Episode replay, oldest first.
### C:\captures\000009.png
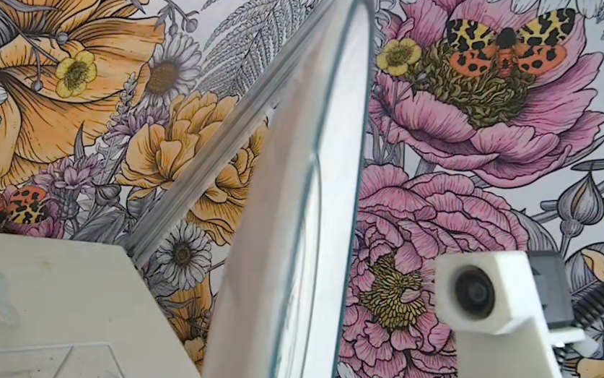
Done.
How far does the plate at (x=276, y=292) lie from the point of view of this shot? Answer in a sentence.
The range from the camera to the plate at (x=276, y=292) is 7 cm.
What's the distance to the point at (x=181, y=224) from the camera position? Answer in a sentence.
The estimated depth of the point at (x=181, y=224) from the camera is 91 cm.
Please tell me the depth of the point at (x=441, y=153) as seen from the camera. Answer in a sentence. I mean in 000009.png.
The estimated depth of the point at (x=441, y=153) from the camera is 77 cm.
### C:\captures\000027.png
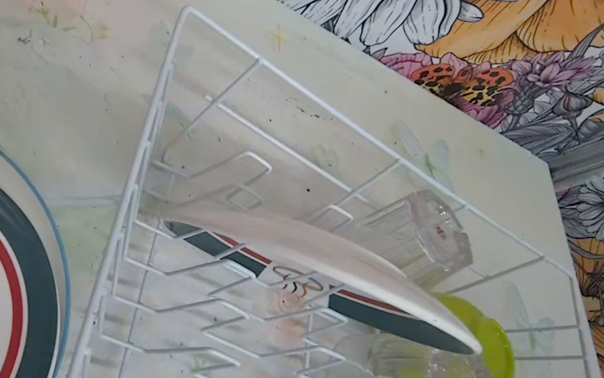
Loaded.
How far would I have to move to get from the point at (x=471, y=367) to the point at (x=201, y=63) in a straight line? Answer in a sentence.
A string stretched from the point at (x=471, y=367) to the point at (x=201, y=63) would measure 32 cm.
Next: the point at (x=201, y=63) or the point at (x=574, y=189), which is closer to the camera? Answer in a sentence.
Of the point at (x=201, y=63) and the point at (x=574, y=189), the shallower in depth is the point at (x=201, y=63).
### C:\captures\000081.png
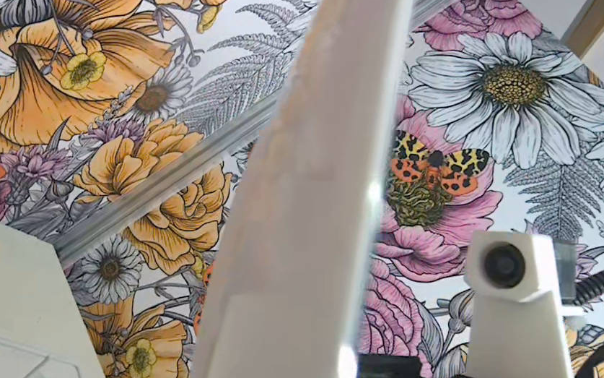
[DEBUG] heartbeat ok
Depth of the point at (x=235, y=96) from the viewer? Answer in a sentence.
From where the picture was taken, the point at (x=235, y=96) is about 86 cm away.
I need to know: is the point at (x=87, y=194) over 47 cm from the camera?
yep
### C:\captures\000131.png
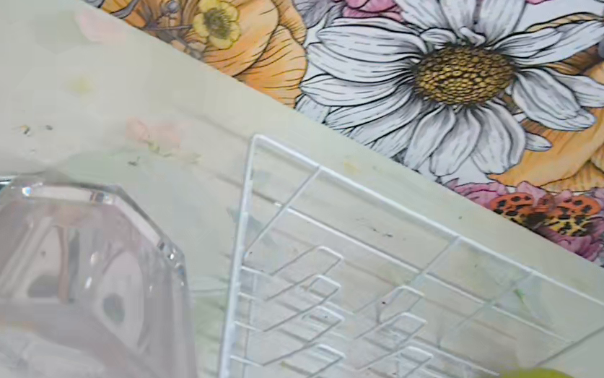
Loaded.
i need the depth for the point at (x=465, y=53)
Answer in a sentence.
The estimated depth of the point at (x=465, y=53) from the camera is 60 cm.
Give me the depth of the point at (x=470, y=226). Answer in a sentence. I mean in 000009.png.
The depth of the point at (x=470, y=226) is 74 cm.
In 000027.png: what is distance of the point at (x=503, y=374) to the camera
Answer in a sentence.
The point at (x=503, y=374) has a depth from the camera of 46 cm.
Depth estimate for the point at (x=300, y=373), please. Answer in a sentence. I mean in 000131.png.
The z-distance from the camera to the point at (x=300, y=373) is 42 cm.
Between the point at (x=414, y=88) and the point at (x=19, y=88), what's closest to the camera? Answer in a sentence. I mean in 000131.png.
Between the point at (x=19, y=88) and the point at (x=414, y=88), the nearer to the camera turns out to be the point at (x=19, y=88).
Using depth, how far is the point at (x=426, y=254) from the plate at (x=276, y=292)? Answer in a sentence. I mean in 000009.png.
distance from the point at (x=426, y=254) to the plate at (x=276, y=292) is roughly 71 cm
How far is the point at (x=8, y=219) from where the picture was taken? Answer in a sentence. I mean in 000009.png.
In camera coordinates, the point at (x=8, y=219) has a depth of 65 cm.
